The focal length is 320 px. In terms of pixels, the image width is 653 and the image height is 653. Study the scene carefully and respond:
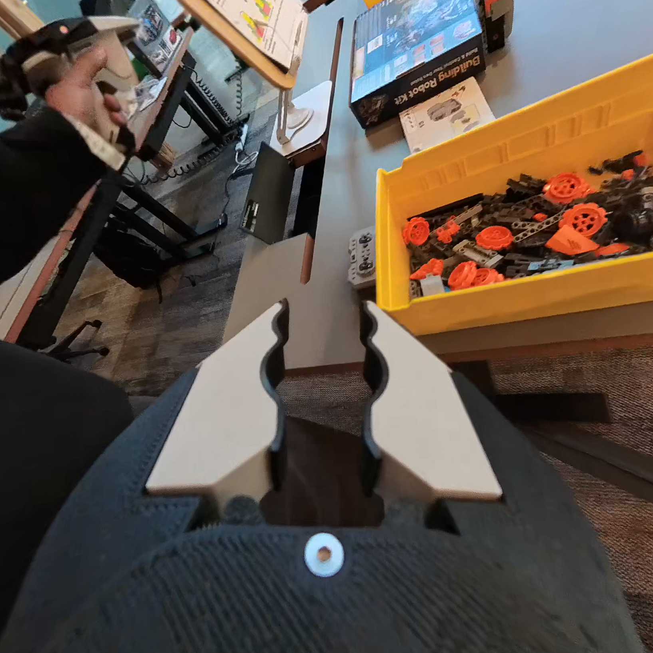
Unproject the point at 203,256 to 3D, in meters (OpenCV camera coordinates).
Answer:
(-0.845, -0.476, 2.214)

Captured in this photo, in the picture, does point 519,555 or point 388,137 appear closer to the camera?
point 519,555

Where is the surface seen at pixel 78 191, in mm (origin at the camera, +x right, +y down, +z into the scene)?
(-309, -167, 403)

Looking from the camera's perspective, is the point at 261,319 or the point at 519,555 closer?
the point at 519,555

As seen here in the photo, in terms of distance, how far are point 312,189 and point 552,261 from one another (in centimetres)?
60.3

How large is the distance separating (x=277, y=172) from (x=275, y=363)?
72.1 cm

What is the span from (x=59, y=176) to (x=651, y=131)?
0.653 m

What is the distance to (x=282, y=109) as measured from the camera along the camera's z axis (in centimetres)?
70.4

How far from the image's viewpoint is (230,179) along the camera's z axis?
2.495m

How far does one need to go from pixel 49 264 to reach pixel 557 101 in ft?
5.275

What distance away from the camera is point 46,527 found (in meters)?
0.199

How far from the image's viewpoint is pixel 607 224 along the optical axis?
329 millimetres

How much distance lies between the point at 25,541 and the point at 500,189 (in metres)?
0.558

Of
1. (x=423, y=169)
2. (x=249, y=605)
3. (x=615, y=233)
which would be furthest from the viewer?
(x=423, y=169)

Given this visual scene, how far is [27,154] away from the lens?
0.354 meters

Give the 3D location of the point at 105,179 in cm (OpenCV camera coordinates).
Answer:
(-104.8, -69.6, 153.6)

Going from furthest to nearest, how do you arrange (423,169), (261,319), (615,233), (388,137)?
1. (388,137)
2. (423,169)
3. (615,233)
4. (261,319)

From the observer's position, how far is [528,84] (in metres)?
0.494

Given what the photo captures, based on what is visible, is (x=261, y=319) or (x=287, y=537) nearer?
(x=287, y=537)

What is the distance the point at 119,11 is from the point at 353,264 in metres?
5.257

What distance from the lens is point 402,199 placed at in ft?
1.482

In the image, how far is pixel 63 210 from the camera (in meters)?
0.400

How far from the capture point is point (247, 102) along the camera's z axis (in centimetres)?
297.8
